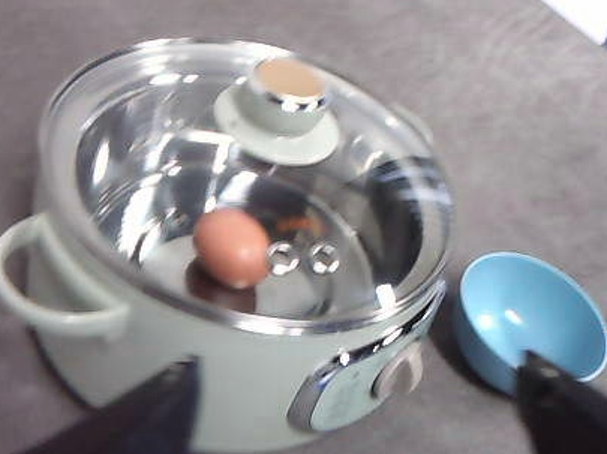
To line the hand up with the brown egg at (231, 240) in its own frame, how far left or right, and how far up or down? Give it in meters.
Shift 0.079 meters left and 0.076 meters down.
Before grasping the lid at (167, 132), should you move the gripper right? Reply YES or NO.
NO
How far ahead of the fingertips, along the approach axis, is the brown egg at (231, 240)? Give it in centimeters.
The brown egg at (231, 240): 27.6 centimeters.
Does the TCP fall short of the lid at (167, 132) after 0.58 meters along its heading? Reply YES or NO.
NO
